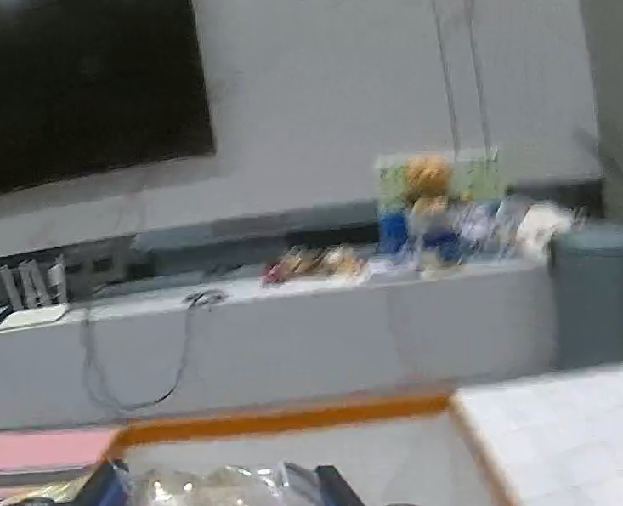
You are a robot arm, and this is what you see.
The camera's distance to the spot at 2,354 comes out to 5 feet.
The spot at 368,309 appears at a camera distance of 5 feet.
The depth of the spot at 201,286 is 6 feet.
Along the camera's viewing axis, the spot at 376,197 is 6 feet out.
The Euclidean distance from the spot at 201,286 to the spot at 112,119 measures 2 feet.
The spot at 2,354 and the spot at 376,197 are 4 feet apart.
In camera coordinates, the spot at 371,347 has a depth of 5 feet.
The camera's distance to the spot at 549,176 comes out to 6 feet.
